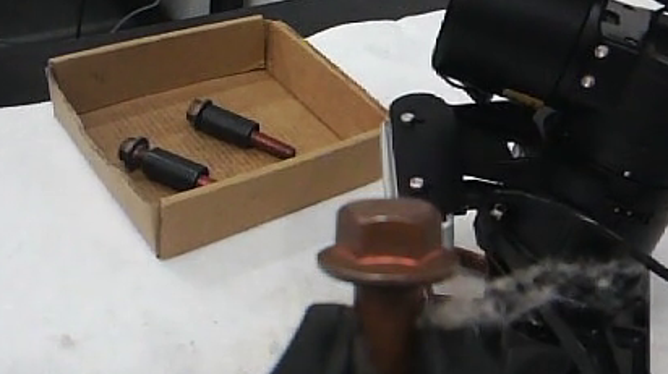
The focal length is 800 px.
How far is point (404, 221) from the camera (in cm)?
10.5
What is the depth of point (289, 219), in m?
0.458
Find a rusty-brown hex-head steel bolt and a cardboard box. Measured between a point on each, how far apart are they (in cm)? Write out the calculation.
Rusty-brown hex-head steel bolt: pixel (389, 251), depth ≈ 10.5 cm
Cardboard box: pixel (115, 93), depth ≈ 51.9 cm
Gap in the image plane ≈ 17.2 cm
Depth gap = 51.9 - 10.5 = 41.4 cm
Distance = sqrt(gap in the image plane^2 + depth gap^2) = sqrt(17.2^2 + 41.4^2) = 44.8 cm
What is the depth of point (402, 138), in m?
0.303
